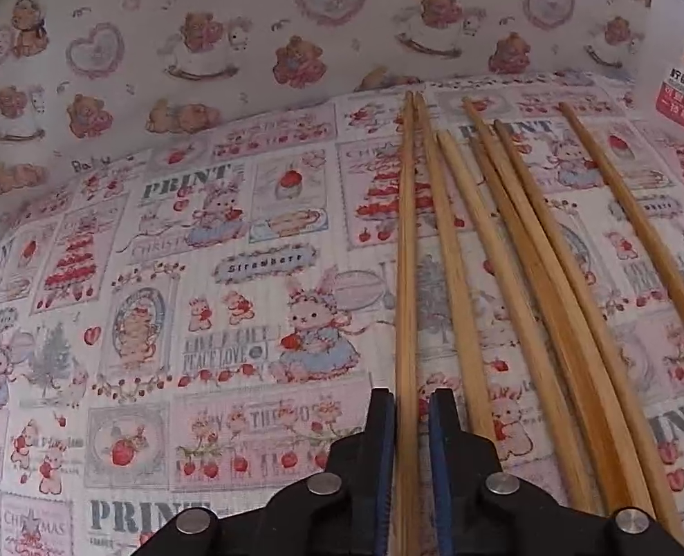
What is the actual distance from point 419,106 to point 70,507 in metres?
0.258

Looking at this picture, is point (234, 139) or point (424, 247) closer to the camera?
point (424, 247)

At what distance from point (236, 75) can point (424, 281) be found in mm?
164

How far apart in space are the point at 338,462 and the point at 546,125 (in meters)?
0.202

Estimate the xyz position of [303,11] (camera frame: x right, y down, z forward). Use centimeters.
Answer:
(-2.6, -14.2, 19.5)

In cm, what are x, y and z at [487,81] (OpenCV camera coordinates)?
(8.7, -12.4, 23.4)

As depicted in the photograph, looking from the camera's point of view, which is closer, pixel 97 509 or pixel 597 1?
pixel 97 509

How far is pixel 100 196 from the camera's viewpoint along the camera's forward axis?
0.749 ft

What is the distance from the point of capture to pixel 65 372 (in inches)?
6.26

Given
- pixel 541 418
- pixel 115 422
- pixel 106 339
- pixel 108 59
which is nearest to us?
pixel 541 418

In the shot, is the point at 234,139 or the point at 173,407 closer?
the point at 173,407

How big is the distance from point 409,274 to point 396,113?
11.3 centimetres

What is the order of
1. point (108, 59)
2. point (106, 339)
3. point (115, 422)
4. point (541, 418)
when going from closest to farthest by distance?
point (541, 418) → point (115, 422) → point (106, 339) → point (108, 59)

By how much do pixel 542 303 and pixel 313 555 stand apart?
114 mm

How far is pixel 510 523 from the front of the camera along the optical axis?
6.3 centimetres

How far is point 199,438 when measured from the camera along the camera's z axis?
13.4cm

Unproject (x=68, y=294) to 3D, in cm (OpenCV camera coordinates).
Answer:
(-14.2, 0.7, 18.6)

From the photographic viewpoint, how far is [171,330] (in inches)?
6.37

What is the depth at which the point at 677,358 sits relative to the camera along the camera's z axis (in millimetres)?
117

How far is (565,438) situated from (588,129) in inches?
6.83

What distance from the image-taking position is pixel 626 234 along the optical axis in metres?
0.153

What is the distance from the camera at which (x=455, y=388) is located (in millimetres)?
129

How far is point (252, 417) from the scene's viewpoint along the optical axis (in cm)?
13.6
